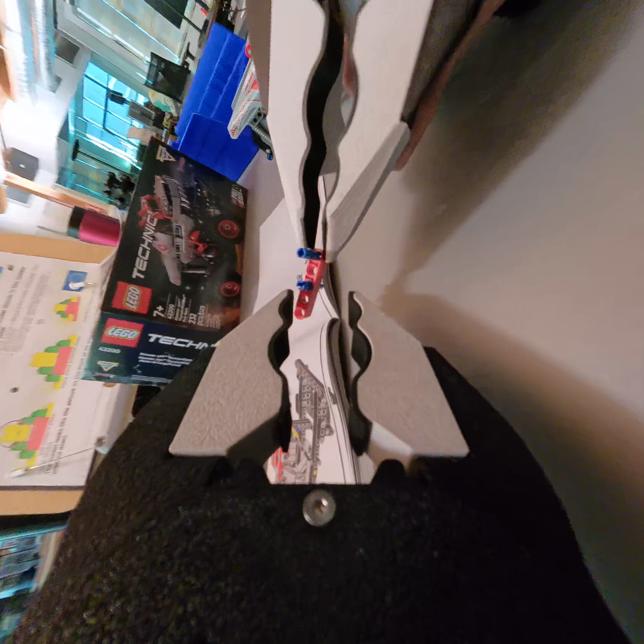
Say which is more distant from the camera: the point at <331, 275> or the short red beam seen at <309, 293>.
The more distant is the point at <331, 275>.
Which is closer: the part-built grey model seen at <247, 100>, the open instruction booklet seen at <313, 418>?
the open instruction booklet
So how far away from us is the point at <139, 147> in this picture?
Roughly 494.6 centimeters from the viewpoint.
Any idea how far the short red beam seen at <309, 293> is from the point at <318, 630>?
Approximately 12.1 centimeters.
